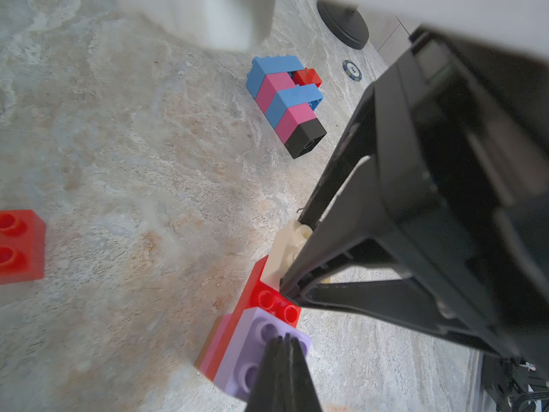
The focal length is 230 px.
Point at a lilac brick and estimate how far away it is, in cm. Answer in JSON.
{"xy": [247, 342], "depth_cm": 10.0}
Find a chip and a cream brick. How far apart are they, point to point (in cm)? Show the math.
Chip: pixel (352, 70), depth ≈ 41.4 cm
Cream brick: pixel (286, 246), depth ≈ 12.2 cm
Offset in the image plane ≈ 28.6 cm
Depth offset = 41.4 − 12.2 = 29.2 cm
Straight-line distance = √(offset in the image plane² + depth offset²) = √(28.6² + 29.2²) = 40.9 cm
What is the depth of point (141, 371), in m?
0.14
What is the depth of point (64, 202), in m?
0.15
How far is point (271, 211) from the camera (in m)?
0.23
